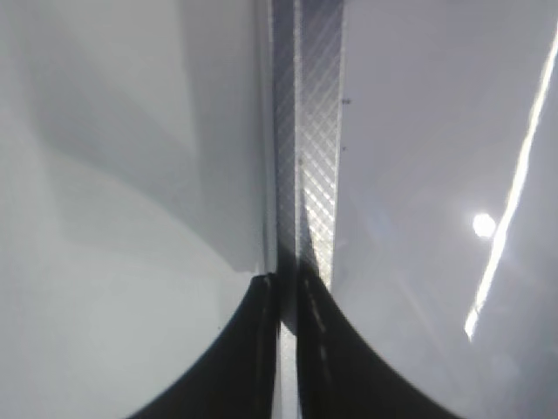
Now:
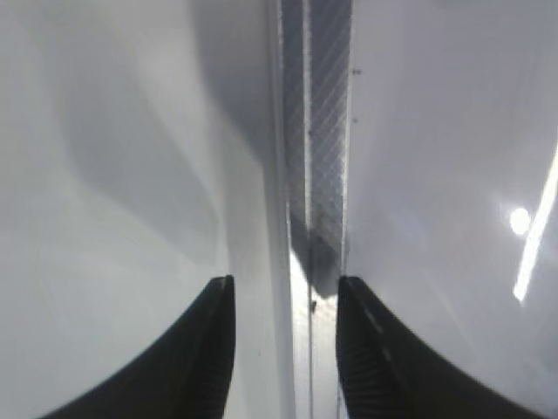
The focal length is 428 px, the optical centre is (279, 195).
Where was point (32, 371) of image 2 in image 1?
out of view
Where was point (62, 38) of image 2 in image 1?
out of view
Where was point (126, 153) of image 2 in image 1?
[69, 93]
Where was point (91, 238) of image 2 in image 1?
[27, 195]
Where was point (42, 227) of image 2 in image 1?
out of view
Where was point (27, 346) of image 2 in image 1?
out of view
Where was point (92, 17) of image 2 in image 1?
out of view
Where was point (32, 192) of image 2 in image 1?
out of view
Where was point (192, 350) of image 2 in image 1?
on the gripper
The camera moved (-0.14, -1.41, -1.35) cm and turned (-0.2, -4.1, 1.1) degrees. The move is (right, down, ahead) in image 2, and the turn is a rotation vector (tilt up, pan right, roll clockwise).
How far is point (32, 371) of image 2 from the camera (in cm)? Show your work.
Match in image 1: out of view, so can't triangulate
Depth by eye: about 17.9 cm
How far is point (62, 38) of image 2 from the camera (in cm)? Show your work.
Match in image 1: out of view, so can't triangulate
Depth by eye: about 11.6 cm
